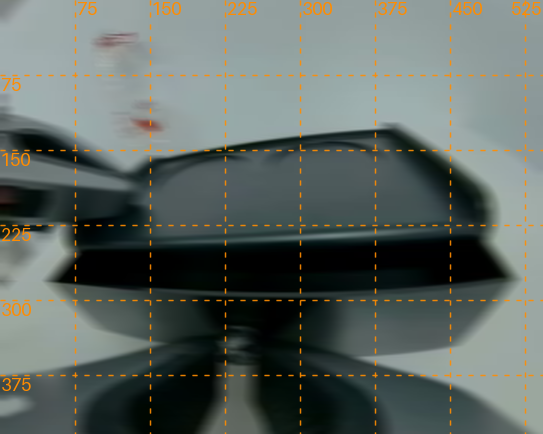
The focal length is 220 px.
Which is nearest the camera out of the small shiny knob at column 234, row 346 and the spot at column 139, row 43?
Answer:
The small shiny knob at column 234, row 346 is nearer.
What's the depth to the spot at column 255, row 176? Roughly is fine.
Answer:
15 centimetres.
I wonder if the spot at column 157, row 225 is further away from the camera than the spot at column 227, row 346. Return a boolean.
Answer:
True
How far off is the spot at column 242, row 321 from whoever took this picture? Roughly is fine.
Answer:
About 10 centimetres.
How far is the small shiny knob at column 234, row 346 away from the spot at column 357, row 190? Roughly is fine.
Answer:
approx 11 centimetres
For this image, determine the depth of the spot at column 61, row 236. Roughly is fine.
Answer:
The camera is 26 centimetres from the spot at column 61, row 236.
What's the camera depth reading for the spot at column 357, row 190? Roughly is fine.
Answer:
The spot at column 357, row 190 sits about 13 centimetres away.
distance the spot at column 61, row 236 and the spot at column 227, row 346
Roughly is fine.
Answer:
They're about 34 centimetres apart.
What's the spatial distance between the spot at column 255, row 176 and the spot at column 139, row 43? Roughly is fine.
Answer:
Estimated: 46 centimetres.
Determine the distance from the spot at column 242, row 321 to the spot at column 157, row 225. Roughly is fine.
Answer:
That's roughly 7 centimetres.
